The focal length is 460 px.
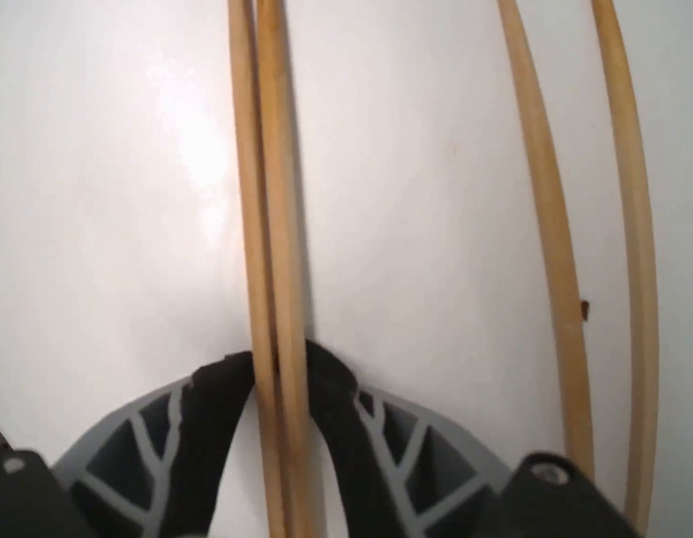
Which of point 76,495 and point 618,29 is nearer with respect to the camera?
point 76,495

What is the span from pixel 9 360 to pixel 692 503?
20.3cm

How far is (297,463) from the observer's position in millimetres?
111

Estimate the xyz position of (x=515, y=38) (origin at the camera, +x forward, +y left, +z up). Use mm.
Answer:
(105, -40, 54)

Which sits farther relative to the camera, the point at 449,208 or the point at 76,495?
the point at 449,208

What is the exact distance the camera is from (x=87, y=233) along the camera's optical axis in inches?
4.29

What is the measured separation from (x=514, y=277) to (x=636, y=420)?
5.2 centimetres

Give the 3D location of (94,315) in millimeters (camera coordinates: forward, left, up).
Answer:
(112, 66, -13)

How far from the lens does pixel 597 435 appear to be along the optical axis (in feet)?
0.389

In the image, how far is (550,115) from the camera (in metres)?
0.107

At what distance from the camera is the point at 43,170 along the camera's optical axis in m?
0.106

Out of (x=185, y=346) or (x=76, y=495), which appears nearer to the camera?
(x=76, y=495)

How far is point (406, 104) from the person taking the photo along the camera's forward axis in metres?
0.107

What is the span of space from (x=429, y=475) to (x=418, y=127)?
2.95 inches

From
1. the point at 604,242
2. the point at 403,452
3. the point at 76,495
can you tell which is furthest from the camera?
the point at 604,242

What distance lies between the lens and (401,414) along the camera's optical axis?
0.321 ft

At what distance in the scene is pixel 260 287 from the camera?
0.355ft

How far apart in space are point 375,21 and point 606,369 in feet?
0.336

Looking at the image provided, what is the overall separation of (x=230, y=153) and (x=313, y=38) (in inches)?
1.32

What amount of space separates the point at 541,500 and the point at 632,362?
6.4cm

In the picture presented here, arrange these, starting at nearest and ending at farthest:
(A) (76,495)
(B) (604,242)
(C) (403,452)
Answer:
(A) (76,495), (C) (403,452), (B) (604,242)

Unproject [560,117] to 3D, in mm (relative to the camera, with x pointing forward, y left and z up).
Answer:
(108, -51, 35)

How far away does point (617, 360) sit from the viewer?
0.116 metres
